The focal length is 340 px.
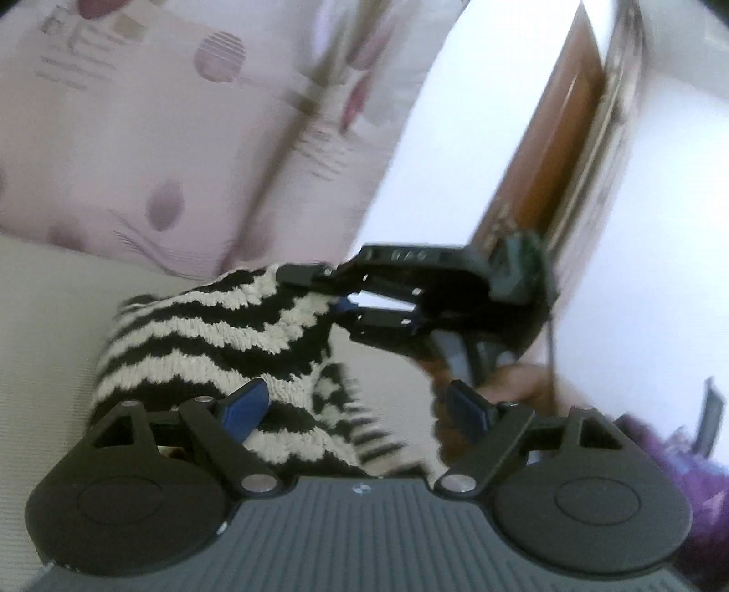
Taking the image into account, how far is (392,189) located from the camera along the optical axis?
2.279ft

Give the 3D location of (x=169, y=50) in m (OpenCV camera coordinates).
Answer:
(-0.248, -0.333, 0.296)

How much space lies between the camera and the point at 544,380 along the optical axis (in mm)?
195

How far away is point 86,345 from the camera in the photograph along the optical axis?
23.3 cm

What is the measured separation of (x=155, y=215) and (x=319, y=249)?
12.16 inches

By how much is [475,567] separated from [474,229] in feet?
3.316

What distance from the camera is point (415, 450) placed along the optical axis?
38.7 cm

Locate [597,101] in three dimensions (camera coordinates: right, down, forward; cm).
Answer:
(108.6, -92.8, 105.1)

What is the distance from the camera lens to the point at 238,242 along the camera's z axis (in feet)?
1.756

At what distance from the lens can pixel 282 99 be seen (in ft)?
1.467

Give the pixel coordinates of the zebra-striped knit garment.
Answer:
(214,337)

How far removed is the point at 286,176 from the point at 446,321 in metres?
0.374

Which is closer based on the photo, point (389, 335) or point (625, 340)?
point (389, 335)

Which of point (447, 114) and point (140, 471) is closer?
point (140, 471)

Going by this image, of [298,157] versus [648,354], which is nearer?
[298,157]

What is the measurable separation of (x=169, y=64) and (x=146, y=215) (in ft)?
0.732

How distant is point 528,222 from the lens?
45.13 inches

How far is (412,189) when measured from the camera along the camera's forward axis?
28.70 inches
